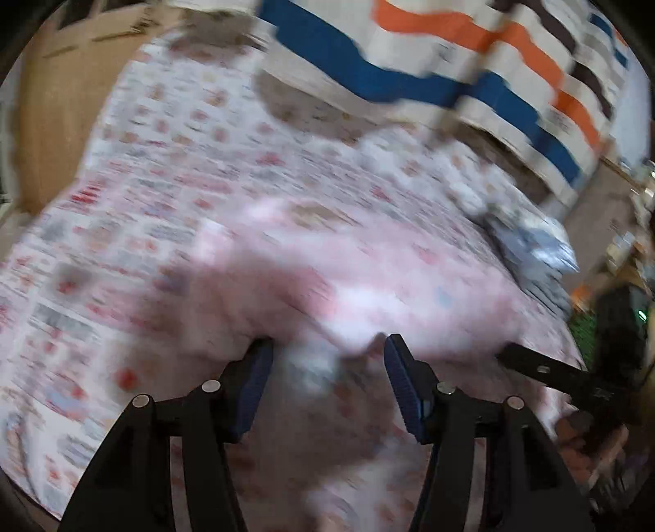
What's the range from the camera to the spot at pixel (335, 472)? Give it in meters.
Maybe 0.091 m.
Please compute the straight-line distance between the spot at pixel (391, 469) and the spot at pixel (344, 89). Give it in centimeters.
It comes to 39.6 cm.
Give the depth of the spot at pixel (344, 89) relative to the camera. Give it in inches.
The camera is 10.9 in from the spot at pixel (344, 89).
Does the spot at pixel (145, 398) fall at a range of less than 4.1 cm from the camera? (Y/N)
N
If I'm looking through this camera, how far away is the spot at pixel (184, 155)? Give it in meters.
0.240 m from the camera.
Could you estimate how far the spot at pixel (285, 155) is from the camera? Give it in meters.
0.325 m, roughly.
